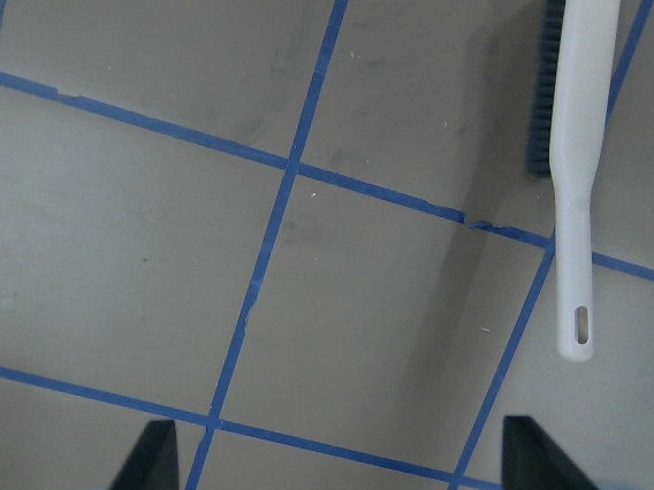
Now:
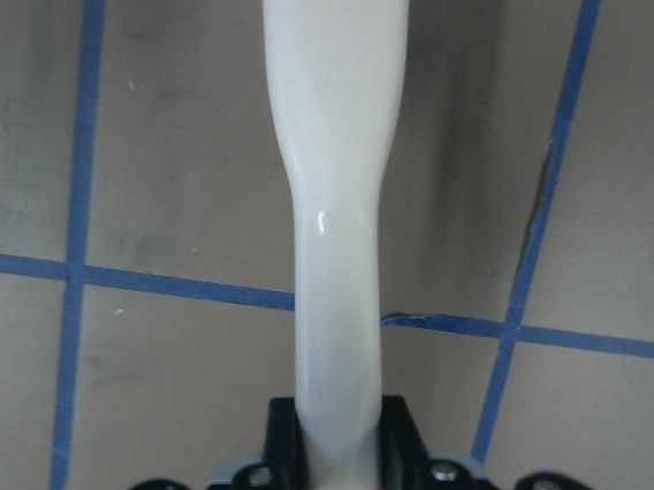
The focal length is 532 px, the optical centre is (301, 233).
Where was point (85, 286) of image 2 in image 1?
[296, 176]
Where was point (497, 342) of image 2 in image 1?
[543, 251]
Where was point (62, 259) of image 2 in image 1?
[287, 156]
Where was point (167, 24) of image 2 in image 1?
[379, 21]
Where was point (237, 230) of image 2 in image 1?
[395, 154]
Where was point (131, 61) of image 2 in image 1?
[354, 40]
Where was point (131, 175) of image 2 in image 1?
[339, 109]
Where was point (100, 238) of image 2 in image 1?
[312, 146]
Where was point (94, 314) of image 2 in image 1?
[298, 194]
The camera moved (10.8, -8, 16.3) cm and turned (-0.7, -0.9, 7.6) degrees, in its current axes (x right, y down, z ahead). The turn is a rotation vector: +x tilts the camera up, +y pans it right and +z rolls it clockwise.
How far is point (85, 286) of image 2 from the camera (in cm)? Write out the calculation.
Same point in image 1: (296, 176)
Lens distortion: small
Without the rotation = (296, 176) rotated by (0.7, 0.9, -7.6) degrees = (296, 170)
Shift in x = 296 - 85 = 211 px
Pixels from centre = 296 - 301 = -5 px
Depth = (focal length * move right - pixels from centre * move ahead) / shift = (532 * 10.8 - (-5) * 16.3) / 211 = (5745.6 - (-81.5)) / 211 = 5827.1 / 211 = 27.6 cm
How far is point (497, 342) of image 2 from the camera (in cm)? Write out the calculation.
Same point in image 1: (543, 251)
Lens distortion: small
Without the rotation = (543, 251) rotated by (0.7, 0.9, -7.6) degrees = (553, 212)
Shift in y = 212 - 342 = -130 px
Pixels from centre = 212 - 233 = -21 px
Depth = (focal length * move down - pixels from centre * move ahead) / shift = (532 * (-8) - (-21) * 16.3) / (-130) = (-4256 - (-342.3)) / (-130) = -3913.7 / (-130) = 30.1 cm
